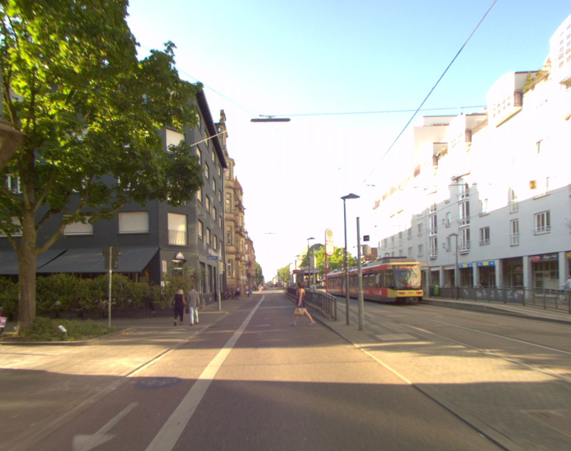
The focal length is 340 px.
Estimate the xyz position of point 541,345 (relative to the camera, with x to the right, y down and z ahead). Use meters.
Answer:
(6.50, 3.07, 8.63)

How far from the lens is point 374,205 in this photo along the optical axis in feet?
216

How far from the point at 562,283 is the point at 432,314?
13.9 m

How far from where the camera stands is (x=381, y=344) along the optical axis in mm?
8461

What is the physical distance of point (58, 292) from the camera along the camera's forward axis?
16551mm

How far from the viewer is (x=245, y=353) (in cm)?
794

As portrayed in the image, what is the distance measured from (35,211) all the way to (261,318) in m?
10.7

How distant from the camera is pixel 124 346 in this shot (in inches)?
360

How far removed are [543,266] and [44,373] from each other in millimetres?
36246

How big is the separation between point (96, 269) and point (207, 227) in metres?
11.1

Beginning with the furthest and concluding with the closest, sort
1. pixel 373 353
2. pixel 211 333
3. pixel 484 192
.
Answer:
pixel 484 192, pixel 211 333, pixel 373 353

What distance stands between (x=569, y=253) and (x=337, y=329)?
72.0ft

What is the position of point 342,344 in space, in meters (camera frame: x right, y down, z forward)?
(1.52, 3.18, 8.73)

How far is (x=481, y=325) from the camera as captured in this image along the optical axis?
12577 millimetres

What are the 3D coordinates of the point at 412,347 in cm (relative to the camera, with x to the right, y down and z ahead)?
(304, 293, 794)

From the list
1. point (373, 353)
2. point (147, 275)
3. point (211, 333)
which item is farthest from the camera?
point (147, 275)

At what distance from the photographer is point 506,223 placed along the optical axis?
30745mm

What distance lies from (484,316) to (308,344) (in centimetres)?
1107

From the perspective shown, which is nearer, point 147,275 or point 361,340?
point 361,340

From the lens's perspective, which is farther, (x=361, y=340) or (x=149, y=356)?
(x=361, y=340)

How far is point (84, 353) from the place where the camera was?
312 inches

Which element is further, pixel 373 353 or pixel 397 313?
pixel 397 313

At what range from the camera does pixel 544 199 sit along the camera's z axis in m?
27.1
